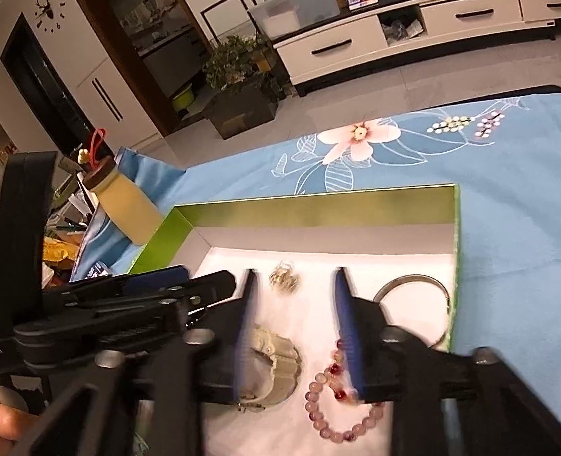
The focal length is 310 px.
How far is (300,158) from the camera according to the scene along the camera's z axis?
40.9cm

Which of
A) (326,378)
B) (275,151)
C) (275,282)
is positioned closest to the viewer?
(326,378)

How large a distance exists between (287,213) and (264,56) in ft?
5.686

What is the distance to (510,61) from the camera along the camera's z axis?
3.456 feet

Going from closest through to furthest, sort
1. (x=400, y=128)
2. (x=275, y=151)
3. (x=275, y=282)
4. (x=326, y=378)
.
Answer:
(x=326, y=378) < (x=275, y=282) < (x=400, y=128) < (x=275, y=151)

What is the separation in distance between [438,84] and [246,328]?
1.514 m

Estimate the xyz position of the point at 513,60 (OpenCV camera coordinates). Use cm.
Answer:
(117.7, -82.0, 104.5)

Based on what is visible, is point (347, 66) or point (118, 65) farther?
point (118, 65)

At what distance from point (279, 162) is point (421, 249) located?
0.258m

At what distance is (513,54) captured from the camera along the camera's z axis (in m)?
1.073

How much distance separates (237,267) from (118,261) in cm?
25.7

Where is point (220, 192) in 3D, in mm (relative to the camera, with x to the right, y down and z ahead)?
(-88, -51, 444)

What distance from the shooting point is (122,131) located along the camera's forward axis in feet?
8.697

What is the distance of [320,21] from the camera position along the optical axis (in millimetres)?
1353

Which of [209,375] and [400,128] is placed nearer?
[209,375]

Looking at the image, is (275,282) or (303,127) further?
(303,127)

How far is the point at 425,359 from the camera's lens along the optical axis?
0.217 ft

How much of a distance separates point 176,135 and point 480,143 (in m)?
2.599

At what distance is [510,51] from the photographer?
1101mm

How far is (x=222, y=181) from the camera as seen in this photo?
0.464m

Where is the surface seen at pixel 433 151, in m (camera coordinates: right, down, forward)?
(0.165, -0.080, 0.297)

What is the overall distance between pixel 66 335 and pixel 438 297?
22.0cm

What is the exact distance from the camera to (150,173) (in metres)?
0.499
